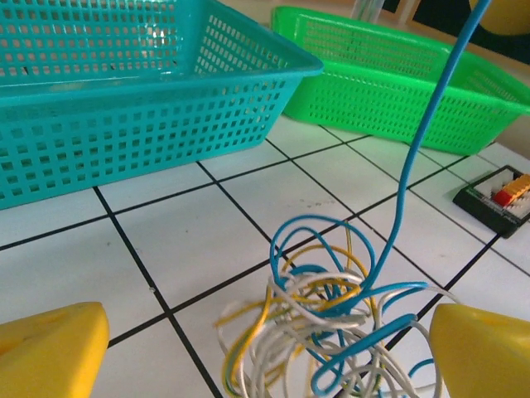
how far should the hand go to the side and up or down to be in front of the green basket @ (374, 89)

right: 12.9 centimetres, then up: 1.9 centimetres

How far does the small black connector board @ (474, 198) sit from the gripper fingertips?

~35.8 centimetres

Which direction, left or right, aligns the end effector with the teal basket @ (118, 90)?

left

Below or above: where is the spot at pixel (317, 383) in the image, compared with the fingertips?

below

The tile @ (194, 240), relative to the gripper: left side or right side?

left

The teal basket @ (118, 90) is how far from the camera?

~20.0 centimetres

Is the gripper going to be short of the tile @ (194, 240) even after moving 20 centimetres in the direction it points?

no

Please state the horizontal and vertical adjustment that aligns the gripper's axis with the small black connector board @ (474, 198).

right: 23.2 centimetres, then down: 8.7 centimetres

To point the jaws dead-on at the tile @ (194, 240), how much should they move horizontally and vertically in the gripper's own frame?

left: 5.7 centimetres, then down: 7.1 centimetres

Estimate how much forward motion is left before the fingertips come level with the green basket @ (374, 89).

~33.8 centimetres

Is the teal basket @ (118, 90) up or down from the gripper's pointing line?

up

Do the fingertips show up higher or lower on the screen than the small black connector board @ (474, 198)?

lower

